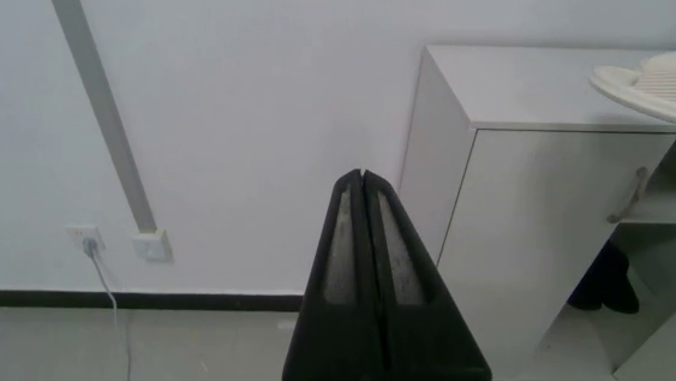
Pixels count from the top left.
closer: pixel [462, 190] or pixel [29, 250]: pixel [462, 190]
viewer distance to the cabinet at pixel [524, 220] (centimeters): 50.4
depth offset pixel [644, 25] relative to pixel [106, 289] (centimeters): -36.0
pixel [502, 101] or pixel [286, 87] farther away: pixel [286, 87]
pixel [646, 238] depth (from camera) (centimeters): 77.9
